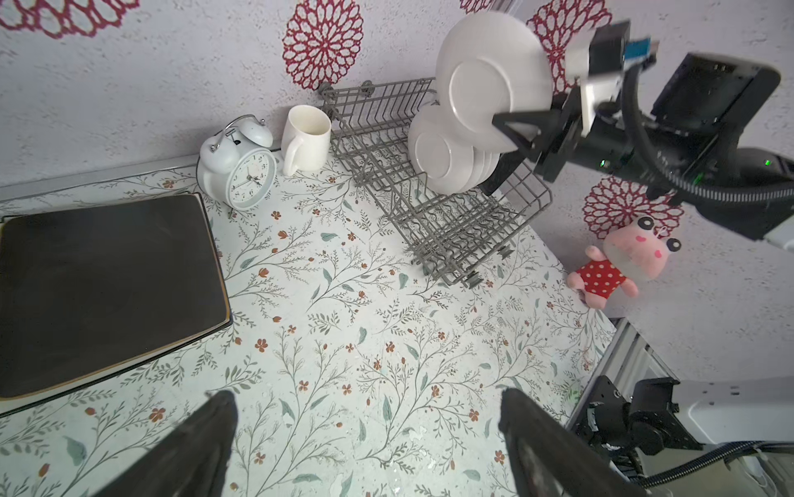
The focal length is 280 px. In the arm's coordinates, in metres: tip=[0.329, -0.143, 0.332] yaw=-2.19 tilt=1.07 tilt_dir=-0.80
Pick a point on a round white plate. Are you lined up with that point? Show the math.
Round white plate: at (489, 73)
Spot straight below the gripper: (298, 429)
Error right in the image ≈ 0.156 m
Error up in the image ≈ 0.347 m
Image right, in the arm's axes = (cos(yaw), sin(yaw)) = (cos(-2.19), sin(-2.19)) = (-0.580, -0.814)
Image up, in the arm's axes = (-sin(yaw), cos(yaw)) = (0.814, -0.580)
Move = error right × image right + error up × image up = 0.156 × (-0.580, -0.814) + 0.347 × (0.814, -0.580) = (0.192, -0.328) m
New position = tip + move = (0.329, -0.143) + (0.192, -0.328) = (0.521, -0.471) m
Length of the move = √(0.192² + (-0.328)²) = 0.380 m
Lined up (within 0.02 m)? 0.380 ≥ 0.02, so no
